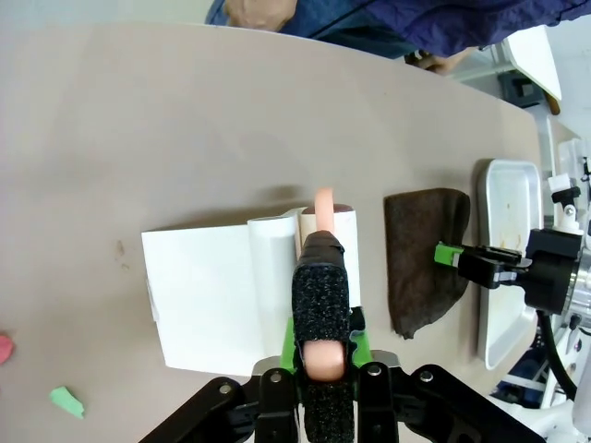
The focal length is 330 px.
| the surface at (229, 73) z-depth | 24.5 centimetres |
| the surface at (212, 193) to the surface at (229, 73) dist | 9.8 centimetres |
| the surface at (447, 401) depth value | 8.0 centimetres |
